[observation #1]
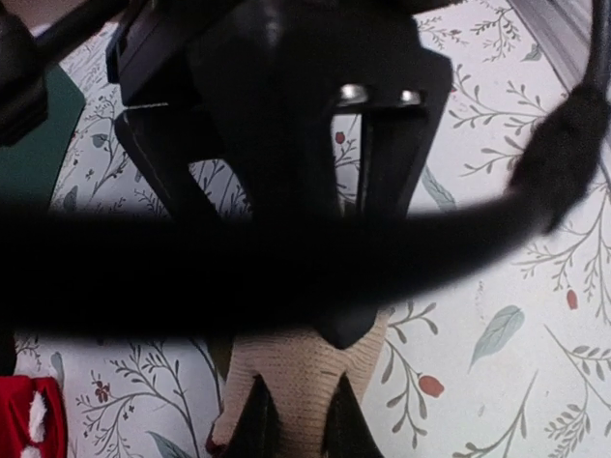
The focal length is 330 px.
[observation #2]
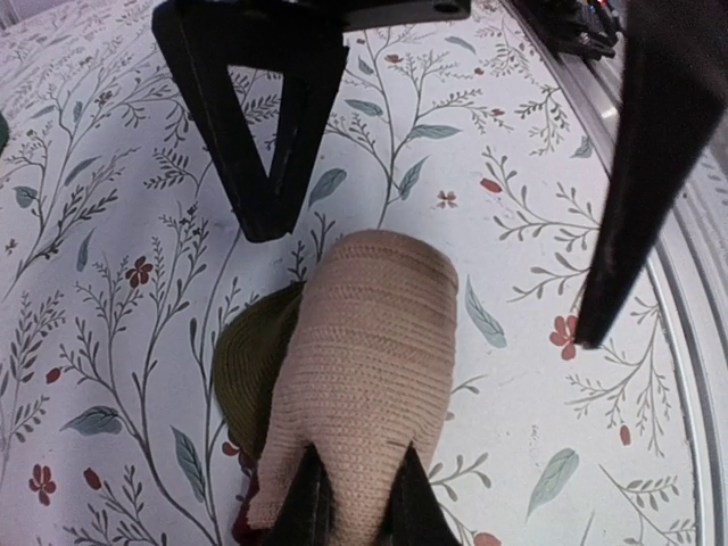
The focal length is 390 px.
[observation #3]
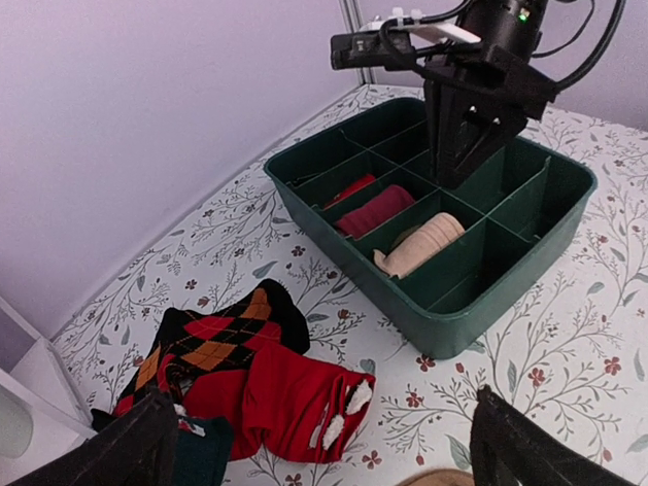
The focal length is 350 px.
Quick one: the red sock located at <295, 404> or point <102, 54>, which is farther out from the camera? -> I'd go with point <102, 54>.
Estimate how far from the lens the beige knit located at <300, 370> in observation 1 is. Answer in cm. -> Close to 7.7 cm.
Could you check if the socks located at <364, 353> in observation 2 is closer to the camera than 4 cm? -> no
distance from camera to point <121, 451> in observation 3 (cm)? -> Its depth is about 6.4 cm.
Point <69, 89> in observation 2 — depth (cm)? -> Roughly 22.9 cm.
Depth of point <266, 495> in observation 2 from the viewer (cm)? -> The depth is 9.0 cm.
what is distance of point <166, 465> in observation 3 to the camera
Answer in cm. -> Around 8.4 cm.
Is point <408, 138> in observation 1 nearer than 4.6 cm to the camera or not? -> no
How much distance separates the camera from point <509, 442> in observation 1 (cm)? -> It's about 9.1 cm away.
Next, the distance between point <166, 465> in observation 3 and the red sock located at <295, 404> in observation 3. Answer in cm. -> Roughly 19.3 cm.
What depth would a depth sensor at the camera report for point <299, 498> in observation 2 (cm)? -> Close to 6.8 cm.
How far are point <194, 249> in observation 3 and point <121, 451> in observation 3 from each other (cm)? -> Estimated: 42.9 cm.
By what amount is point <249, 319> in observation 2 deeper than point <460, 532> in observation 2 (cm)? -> I'd say 3.4 cm.
